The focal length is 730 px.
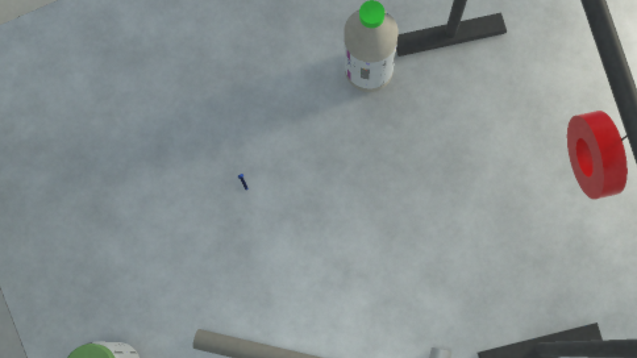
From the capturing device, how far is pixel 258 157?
1.000 m

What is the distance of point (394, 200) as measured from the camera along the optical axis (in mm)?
977

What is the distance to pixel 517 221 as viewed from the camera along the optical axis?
96.2 centimetres

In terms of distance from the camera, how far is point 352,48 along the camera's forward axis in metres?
0.892

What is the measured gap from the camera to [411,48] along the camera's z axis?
1013mm

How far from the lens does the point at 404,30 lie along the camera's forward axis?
1.032 meters

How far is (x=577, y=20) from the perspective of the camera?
1023 mm
